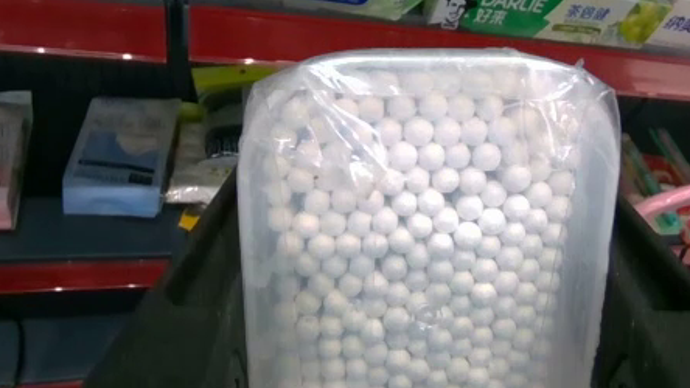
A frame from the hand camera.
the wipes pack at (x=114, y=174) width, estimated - 12 cm
